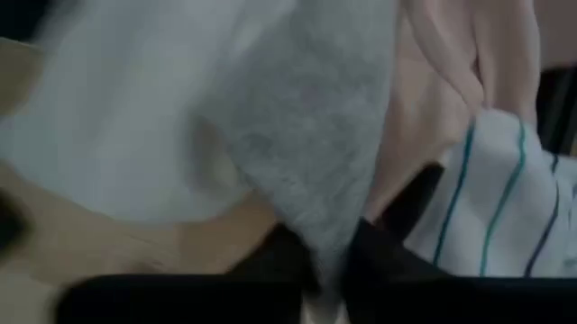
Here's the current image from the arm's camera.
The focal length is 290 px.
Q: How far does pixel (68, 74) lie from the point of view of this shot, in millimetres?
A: 98 millimetres, roughly.
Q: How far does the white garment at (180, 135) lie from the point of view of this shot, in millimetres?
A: 112 millimetres, roughly.
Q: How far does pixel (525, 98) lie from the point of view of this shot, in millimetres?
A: 130 millimetres, roughly.
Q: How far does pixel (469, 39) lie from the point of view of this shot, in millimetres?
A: 131 millimetres, roughly.
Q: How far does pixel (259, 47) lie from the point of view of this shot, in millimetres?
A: 108 millimetres, roughly.
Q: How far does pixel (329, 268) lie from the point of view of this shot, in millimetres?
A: 77 millimetres, roughly.
